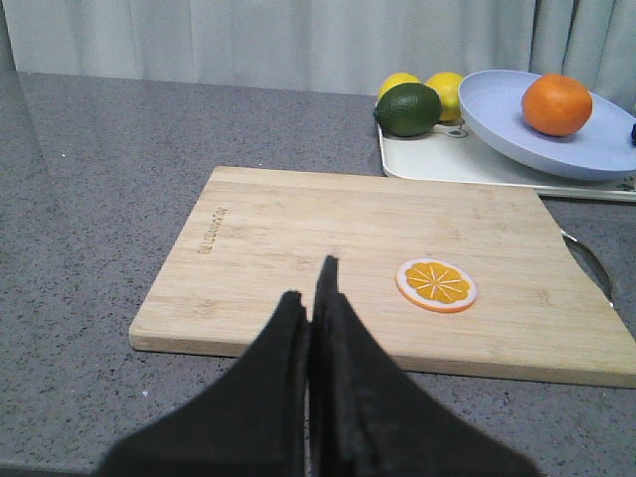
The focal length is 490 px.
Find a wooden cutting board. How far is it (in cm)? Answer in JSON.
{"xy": [261, 229], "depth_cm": 41.3}
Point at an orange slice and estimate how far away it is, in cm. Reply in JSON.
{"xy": [433, 283], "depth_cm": 35.6}
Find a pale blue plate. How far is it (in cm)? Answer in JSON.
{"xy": [599, 153], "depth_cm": 57.0}
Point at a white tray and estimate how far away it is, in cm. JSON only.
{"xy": [433, 156], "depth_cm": 59.3}
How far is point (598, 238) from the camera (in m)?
0.459
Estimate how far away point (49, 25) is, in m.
0.755
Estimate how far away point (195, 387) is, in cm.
29.4
